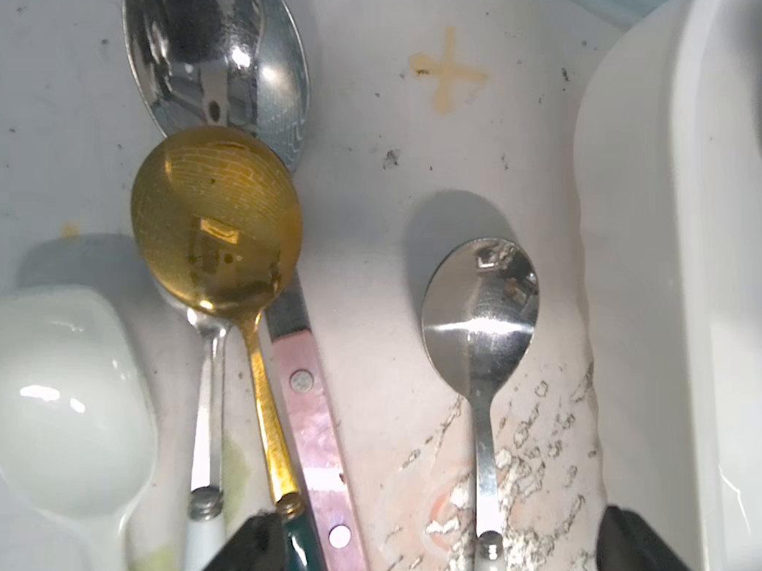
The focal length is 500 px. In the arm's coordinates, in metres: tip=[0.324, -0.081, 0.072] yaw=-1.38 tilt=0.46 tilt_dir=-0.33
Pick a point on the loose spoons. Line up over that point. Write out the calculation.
Loose spoons: at (217, 220)
Where the gripper would land: (398, 387)
Offset right in the picture ~ -0.047 m
Offset up in the picture ~ 0.050 m
Picture right, in the arm's axes = (cos(yaw), sin(yaw)) = (cos(-1.38), sin(-1.38)) = (0.190, -0.982)
Picture up, in the arm's axes = (-sin(yaw), cos(yaw)) = (0.982, 0.190)
Move = offset right * picture right + offset up * picture up = -0.047 * (0.190, -0.982) + 0.050 * (0.982, 0.190) = (0.040, 0.056) m
Target = tip + move = (0.324, -0.081) + (0.040, 0.056) = (0.364, -0.025) m
Distance to move = sqrt(0.040**2 + 0.056**2) = 0.069 m
Lined up already (within 0.02 m)? 0.069 >= 0.02, so no
